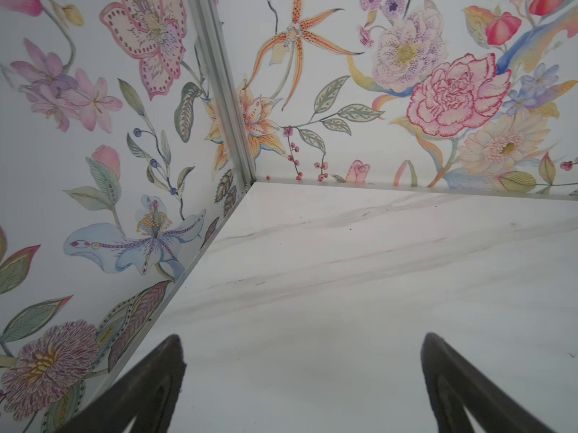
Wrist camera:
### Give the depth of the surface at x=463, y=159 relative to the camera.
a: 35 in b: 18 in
b

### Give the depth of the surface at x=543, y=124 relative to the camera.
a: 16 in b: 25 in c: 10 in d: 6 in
a

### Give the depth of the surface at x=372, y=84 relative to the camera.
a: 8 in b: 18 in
b

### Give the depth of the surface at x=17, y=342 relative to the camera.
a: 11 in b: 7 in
a

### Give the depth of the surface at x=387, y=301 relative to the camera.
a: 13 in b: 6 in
a

